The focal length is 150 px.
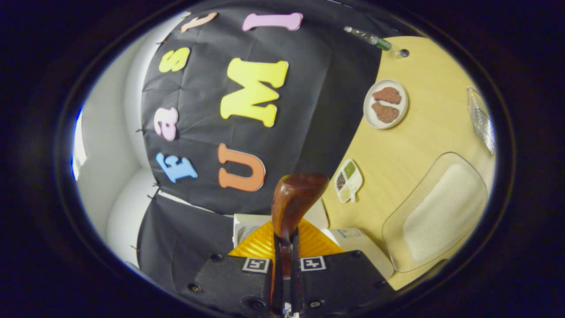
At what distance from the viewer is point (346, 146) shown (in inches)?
26.46

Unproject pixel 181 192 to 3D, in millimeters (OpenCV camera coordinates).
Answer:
(-735, 248, 797)

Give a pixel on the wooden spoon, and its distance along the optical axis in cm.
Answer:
(293, 205), 8.2 cm

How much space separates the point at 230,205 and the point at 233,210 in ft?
0.139

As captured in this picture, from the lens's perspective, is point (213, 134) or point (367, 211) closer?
point (367, 211)

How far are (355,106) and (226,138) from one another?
0.681 m

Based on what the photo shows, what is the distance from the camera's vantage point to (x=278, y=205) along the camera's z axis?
0.086 meters

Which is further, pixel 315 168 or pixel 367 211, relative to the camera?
pixel 315 168

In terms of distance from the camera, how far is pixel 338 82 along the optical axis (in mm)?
505

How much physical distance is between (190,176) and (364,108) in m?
1.054

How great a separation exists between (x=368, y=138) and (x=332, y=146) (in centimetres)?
22.6

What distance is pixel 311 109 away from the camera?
598 mm

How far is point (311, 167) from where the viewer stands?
754 mm

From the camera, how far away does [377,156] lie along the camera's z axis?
1.346 ft

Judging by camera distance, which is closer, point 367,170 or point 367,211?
point 367,211

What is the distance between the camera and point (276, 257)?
7.1 centimetres

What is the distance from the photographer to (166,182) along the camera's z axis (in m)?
0.778

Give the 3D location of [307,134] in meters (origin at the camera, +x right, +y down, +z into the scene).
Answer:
(0.117, -0.152, 0.663)
